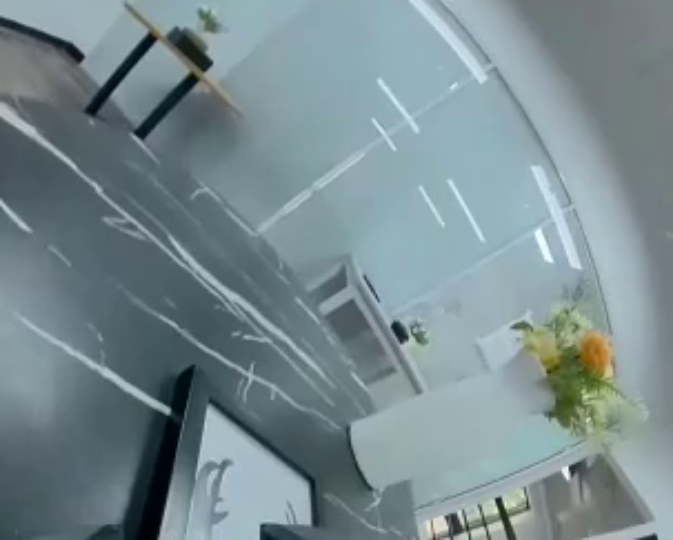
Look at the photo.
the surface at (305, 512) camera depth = 0.22m
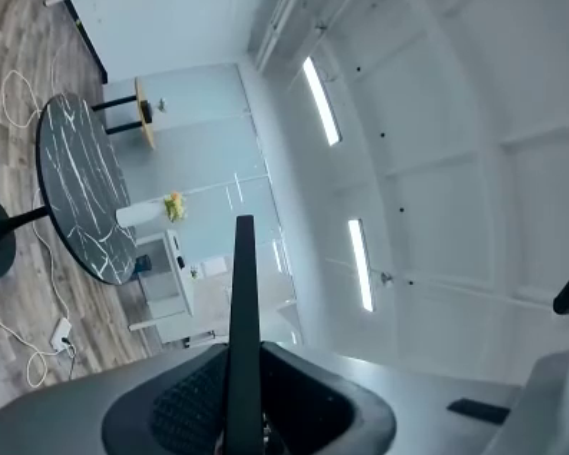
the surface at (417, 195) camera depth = 2.82m
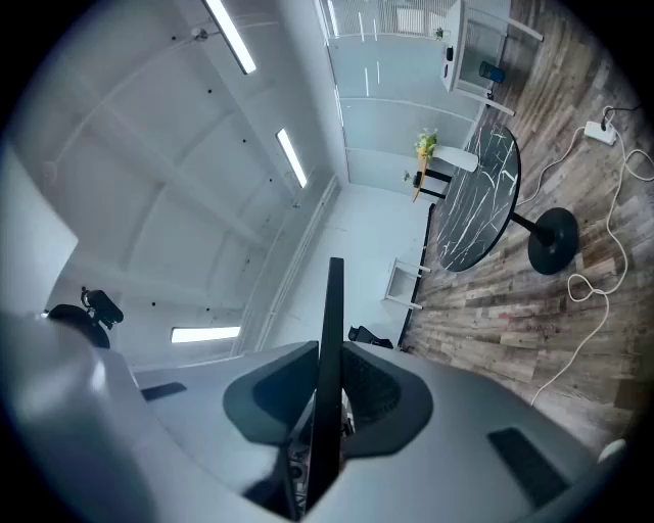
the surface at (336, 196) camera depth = 4.39m
